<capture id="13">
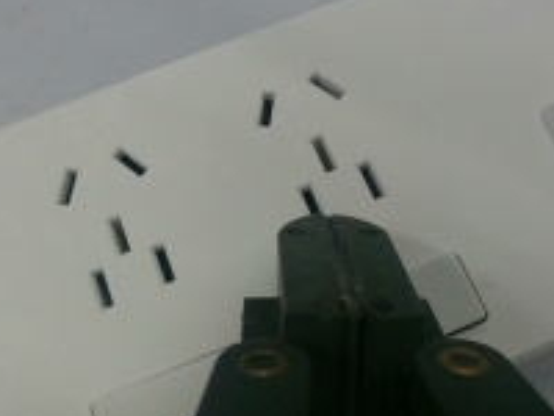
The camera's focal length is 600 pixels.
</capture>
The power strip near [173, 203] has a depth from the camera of 12 centimeters.
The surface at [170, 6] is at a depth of 17 centimeters.
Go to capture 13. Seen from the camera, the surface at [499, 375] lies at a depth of 7 centimeters.
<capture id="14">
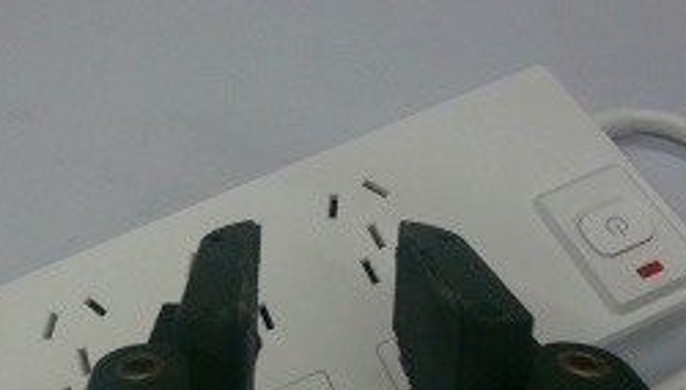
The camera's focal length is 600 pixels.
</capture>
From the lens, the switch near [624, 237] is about 17 centimeters away.
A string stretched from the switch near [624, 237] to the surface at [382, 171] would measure 7 centimeters.
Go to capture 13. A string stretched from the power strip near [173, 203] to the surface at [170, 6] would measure 7 centimeters.
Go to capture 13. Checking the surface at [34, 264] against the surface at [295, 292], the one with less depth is the surface at [295, 292].
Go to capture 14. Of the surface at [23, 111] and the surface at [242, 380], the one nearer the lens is the surface at [242, 380].
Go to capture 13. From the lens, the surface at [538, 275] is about 11 centimeters away.
